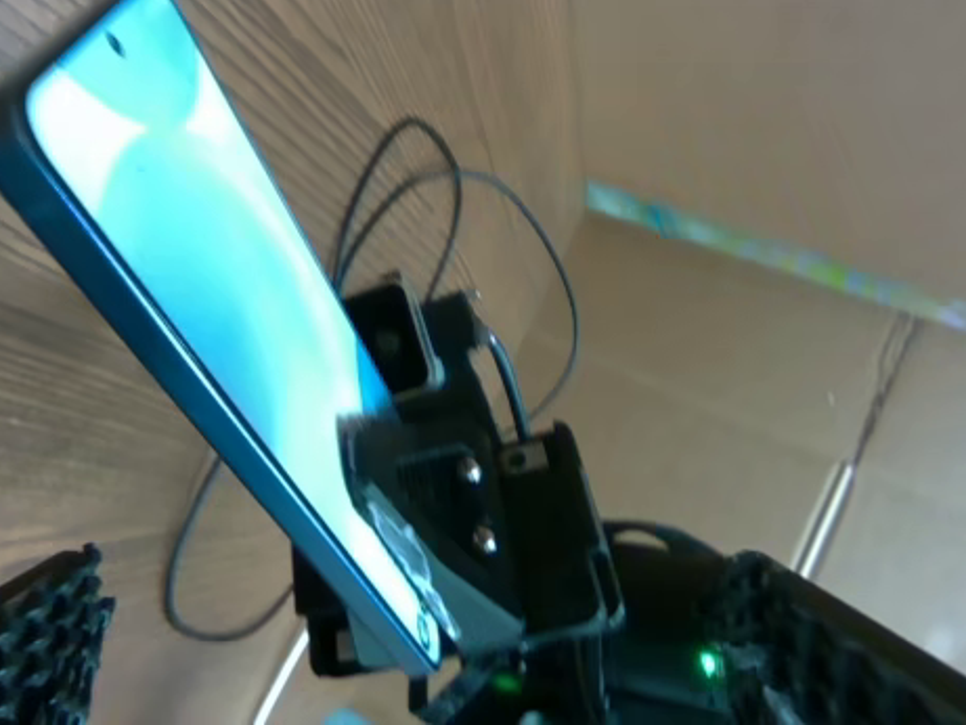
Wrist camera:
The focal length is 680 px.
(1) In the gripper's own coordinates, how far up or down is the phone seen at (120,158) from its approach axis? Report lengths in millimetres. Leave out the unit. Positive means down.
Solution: -54
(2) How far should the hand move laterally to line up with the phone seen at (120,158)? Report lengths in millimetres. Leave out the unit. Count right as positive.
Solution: -37
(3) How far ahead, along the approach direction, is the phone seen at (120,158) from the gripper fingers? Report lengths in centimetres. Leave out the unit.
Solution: 2.6
